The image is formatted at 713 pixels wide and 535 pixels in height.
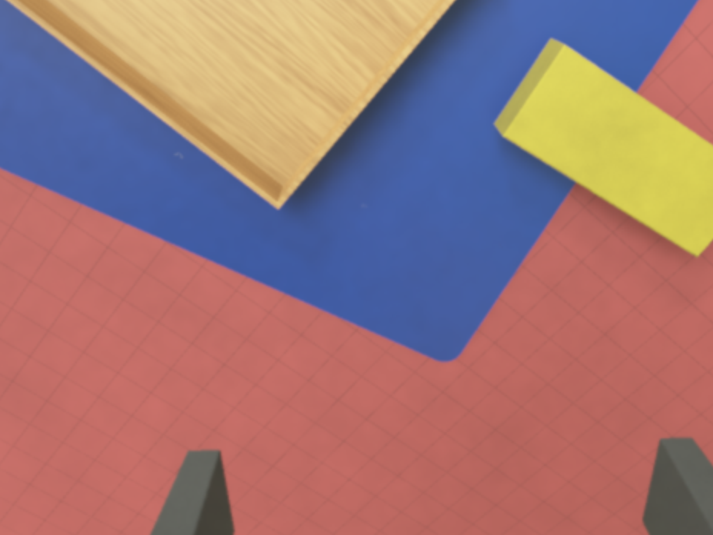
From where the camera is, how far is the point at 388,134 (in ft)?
1.40

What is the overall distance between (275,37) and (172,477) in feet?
1.20

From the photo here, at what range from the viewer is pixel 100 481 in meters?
0.56

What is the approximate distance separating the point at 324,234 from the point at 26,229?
0.20 metres

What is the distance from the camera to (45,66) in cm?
41.6

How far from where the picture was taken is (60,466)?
552mm

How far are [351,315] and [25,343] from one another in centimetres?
24.5

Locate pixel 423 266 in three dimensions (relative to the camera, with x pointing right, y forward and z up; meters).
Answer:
(0.048, 0.467, 0.000)

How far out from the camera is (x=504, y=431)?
529 millimetres

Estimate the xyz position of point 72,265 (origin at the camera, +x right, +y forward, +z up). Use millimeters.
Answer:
(-199, 474, 1)

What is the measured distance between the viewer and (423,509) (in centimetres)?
56.6

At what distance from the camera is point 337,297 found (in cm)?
47.8

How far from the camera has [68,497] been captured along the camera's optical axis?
22.31 inches
